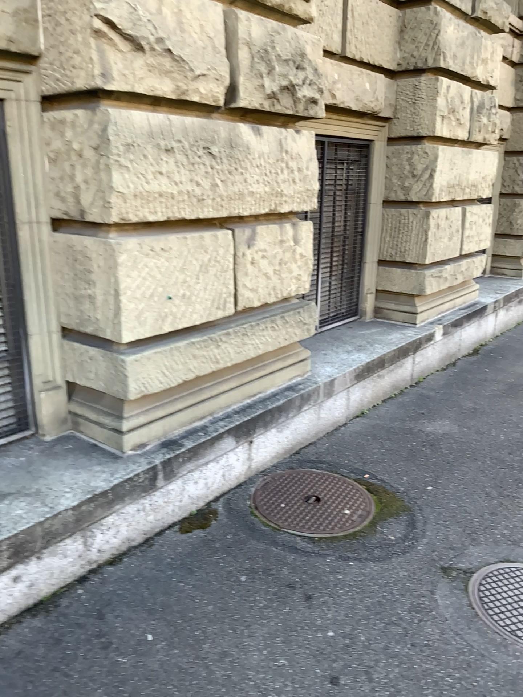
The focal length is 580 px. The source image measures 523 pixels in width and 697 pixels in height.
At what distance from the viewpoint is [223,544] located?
2619 millimetres

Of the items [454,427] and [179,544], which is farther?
[454,427]

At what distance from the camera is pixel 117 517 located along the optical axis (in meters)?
2.54

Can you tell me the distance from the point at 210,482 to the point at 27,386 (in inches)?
40.6

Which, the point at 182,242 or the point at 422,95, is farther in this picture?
the point at 422,95

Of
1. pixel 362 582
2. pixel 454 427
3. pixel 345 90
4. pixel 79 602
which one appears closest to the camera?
pixel 79 602

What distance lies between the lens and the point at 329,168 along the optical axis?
4.80m

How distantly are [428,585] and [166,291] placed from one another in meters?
1.72

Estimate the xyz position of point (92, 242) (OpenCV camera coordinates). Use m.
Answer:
(-0.70, -0.41, 2.41)

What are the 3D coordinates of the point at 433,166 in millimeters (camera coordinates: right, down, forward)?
(1466, -1484, 4926)

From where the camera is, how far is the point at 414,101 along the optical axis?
4.76m

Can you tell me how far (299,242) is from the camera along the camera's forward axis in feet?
11.7

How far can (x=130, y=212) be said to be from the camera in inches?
96.8

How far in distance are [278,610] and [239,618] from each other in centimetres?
15

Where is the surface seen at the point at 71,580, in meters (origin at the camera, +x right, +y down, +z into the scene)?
(-0.77, 0.97, 2.34)

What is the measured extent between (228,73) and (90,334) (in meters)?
1.41

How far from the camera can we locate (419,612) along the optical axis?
227cm

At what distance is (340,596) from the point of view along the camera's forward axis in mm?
2326

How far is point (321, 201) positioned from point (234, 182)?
81.0 inches

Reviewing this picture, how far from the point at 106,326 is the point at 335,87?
2.71 metres

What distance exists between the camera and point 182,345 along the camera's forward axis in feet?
9.30

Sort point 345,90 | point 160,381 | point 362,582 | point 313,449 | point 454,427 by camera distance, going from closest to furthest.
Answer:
point 362,582, point 160,381, point 313,449, point 454,427, point 345,90

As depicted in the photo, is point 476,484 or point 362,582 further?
point 476,484
